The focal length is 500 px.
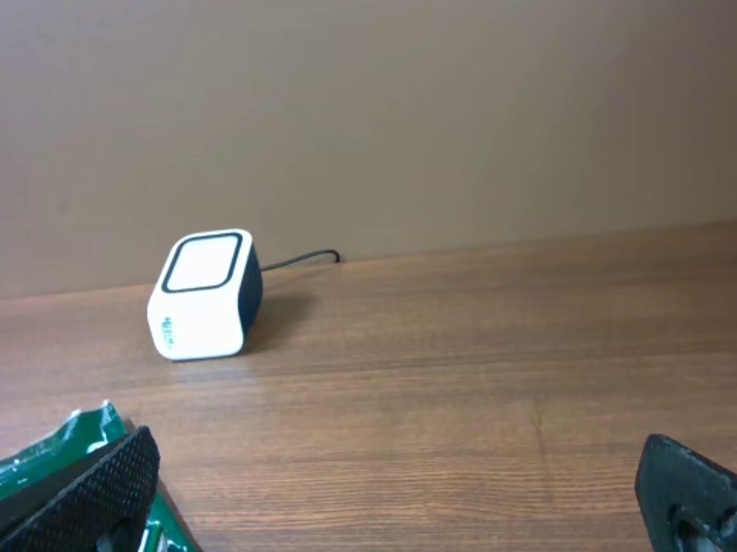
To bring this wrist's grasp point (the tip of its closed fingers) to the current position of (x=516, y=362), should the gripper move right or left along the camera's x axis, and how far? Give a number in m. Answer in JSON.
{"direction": "right", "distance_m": 0.116}

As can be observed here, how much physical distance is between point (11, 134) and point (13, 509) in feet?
2.257

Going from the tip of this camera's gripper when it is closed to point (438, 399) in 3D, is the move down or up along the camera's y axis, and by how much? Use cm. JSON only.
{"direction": "down", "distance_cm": 6.0}

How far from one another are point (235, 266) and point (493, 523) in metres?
0.331

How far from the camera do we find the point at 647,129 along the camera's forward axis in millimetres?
533

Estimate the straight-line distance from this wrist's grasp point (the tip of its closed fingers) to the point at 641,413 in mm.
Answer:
301

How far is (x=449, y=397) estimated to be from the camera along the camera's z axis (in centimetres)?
37.7

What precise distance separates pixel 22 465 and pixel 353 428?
0.235 meters

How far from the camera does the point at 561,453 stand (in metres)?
0.312

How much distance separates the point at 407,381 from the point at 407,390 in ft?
0.042

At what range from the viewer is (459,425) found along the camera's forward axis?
1.144 ft

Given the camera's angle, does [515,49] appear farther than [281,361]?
Yes

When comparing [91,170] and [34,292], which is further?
[34,292]

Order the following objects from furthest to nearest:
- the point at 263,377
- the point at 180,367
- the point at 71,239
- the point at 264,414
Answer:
the point at 71,239, the point at 180,367, the point at 263,377, the point at 264,414

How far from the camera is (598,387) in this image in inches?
14.12

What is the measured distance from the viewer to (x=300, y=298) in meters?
0.569

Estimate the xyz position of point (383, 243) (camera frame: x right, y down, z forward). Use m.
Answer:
(0.020, -0.041, 0.627)

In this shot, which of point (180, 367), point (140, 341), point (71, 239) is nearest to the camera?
point (180, 367)

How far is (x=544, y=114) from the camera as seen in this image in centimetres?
53.7

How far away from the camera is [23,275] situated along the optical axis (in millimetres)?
698

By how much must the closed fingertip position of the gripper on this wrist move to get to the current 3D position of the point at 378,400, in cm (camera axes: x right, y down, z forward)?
(0.3, 6.3, 29.3)

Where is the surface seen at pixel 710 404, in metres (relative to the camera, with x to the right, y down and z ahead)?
(0.233, 0.088, 0.324)

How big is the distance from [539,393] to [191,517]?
9.89 inches

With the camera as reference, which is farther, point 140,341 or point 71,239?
point 71,239

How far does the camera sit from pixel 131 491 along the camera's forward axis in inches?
3.49

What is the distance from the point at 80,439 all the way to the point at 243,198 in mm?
327

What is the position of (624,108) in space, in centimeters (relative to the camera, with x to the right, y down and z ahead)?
(28.0, -18.4, 52.6)
